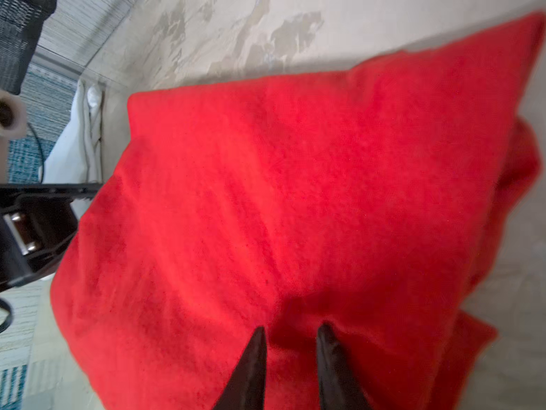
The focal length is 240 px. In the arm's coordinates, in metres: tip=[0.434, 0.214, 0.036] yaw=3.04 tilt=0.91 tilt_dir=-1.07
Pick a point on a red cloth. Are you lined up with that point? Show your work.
Red cloth: at (287, 182)
Spot straight below the gripper: (303, 337)
Error right in the picture ≈ 0.003 m
Error up in the picture ≈ 0.062 m
Picture right, in the arm's axes = (cos(yaw), sin(yaw)) = (cos(3.04), sin(3.04)) = (-0.995, 0.101)
Picture up, in the arm's axes = (-sin(yaw), cos(yaw)) = (-0.101, -0.995)
Move = error right · picture right + error up · picture up = 0.003 · (-0.995, 0.101) + 0.062 · (-0.101, -0.995) = (-0.009, -0.061) m
New position = tip + move = (0.434, 0.214) + (-0.009, -0.061) = (0.425, 0.153) m
Distance to move = √((-0.009)² + (-0.061)²) = 0.062 m
Lined up (within 0.02 m)? 0.062 ≥ 0.02, so no
